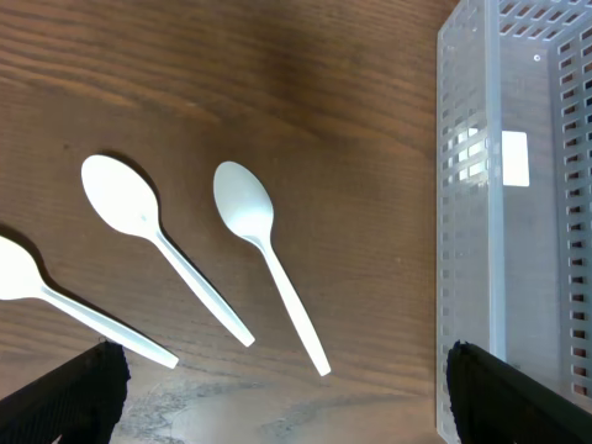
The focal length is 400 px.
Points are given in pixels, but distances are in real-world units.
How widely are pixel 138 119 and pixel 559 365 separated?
0.372 m

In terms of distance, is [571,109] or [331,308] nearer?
[331,308]

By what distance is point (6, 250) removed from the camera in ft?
0.844

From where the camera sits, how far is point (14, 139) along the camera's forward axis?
27.5 cm

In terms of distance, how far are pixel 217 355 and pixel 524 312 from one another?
0.780ft

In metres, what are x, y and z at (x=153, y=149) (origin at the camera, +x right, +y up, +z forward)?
(-0.104, 0.053, 0.289)

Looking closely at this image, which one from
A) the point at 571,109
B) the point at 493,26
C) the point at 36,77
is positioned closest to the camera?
the point at 493,26

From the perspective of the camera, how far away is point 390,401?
295 millimetres

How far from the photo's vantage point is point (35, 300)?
0.868 feet

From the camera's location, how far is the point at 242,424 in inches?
10.90

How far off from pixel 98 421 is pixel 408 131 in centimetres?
29.6

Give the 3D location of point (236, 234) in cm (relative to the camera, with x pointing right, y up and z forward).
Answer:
(-4.4, -0.9, 29.1)

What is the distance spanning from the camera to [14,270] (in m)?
0.258

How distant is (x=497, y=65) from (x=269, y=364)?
244mm

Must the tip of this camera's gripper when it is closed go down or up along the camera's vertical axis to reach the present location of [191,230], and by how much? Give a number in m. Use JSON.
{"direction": "up", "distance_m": 0.028}

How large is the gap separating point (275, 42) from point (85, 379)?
0.293m

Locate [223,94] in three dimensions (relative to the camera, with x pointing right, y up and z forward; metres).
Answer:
(-0.055, 0.097, 0.302)

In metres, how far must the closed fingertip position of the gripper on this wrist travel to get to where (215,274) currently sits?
0.198

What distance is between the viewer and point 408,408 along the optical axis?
0.296m

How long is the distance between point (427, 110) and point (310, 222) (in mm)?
135

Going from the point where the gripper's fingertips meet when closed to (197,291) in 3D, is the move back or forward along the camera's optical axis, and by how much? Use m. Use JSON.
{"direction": "forward", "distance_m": 0.186}

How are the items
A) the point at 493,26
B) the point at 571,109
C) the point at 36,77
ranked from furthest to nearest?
1. the point at 571,109
2. the point at 36,77
3. the point at 493,26

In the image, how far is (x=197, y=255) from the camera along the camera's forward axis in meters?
0.285

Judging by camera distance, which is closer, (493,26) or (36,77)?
(493,26)

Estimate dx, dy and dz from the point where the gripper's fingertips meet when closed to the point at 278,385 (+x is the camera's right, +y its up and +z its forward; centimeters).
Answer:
(-0.9, -8.2, 18.9)

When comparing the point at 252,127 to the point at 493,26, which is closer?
the point at 493,26

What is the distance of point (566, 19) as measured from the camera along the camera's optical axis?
313 millimetres
